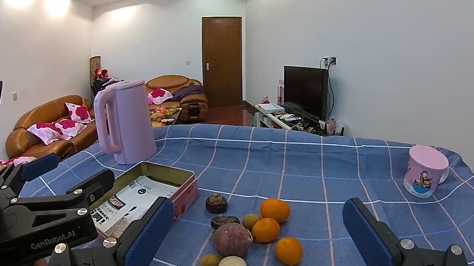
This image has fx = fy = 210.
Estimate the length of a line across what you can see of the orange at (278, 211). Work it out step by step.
Actual size ≈ 4.6 cm
Edges: (261, 204), (289, 215)
Apparent size = √((289 − 261)² + (215 − 204)²) = 30 px
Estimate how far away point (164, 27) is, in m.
3.564
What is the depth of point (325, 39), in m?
1.666
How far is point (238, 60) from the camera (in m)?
4.331
